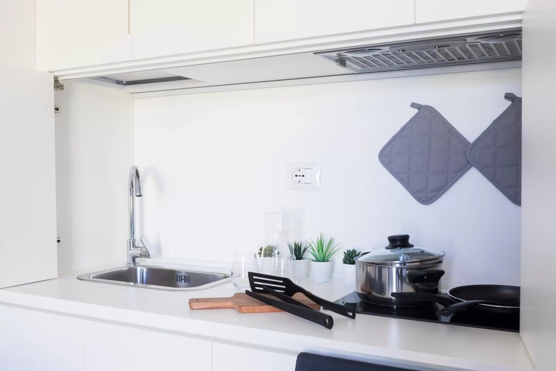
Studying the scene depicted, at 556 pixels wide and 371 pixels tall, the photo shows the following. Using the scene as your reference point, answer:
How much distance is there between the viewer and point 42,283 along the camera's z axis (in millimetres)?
1688

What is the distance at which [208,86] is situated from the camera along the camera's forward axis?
1.98 meters

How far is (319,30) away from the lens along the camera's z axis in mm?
1274

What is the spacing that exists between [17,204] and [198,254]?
2.33 feet

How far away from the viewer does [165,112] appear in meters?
2.12

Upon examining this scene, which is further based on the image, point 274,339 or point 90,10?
point 90,10

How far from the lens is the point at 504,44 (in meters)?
1.28

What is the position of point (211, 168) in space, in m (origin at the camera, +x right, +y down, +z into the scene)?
(-0.27, -0.07, 2.01)

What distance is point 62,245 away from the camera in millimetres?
1879

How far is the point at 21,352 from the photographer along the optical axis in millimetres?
1551

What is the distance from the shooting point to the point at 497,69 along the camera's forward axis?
1475 mm

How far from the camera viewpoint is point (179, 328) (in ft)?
4.17

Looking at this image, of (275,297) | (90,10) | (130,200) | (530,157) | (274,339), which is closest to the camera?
(530,157)

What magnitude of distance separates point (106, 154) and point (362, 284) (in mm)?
1236

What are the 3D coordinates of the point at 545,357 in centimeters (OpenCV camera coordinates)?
(45, 29, 83)

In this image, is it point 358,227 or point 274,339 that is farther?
point 358,227

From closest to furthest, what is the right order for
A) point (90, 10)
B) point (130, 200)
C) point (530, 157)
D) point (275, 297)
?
point (530, 157), point (275, 297), point (90, 10), point (130, 200)

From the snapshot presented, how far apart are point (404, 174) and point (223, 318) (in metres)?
0.76

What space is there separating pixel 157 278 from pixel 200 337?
79cm

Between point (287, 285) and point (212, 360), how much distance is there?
283 millimetres

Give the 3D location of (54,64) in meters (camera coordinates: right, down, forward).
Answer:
(-0.77, -0.42, 1.71)

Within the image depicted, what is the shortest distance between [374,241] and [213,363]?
2.32 feet

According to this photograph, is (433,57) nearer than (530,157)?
No
